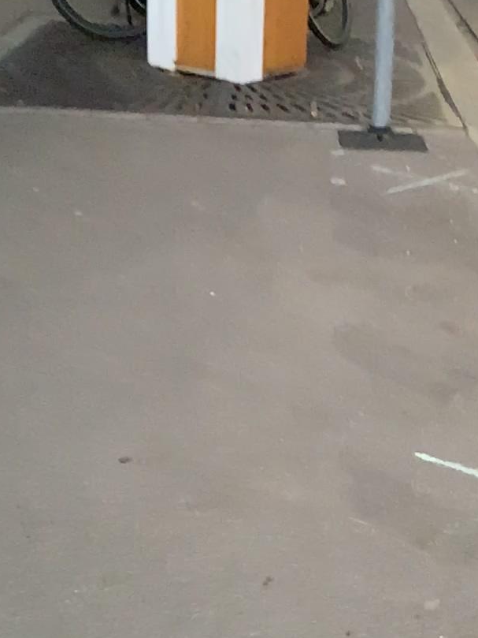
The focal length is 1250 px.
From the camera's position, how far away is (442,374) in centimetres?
283

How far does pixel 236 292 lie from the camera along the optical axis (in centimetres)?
327

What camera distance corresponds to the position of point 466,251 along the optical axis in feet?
12.0

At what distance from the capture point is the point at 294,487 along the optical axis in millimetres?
2364

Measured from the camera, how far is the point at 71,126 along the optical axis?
479cm

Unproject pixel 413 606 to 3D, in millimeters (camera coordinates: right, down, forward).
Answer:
(281, 460, 2025)

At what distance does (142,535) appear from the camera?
86.8 inches

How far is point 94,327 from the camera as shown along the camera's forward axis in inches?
119

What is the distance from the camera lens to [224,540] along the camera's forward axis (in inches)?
86.4

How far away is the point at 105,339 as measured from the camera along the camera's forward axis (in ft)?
9.72
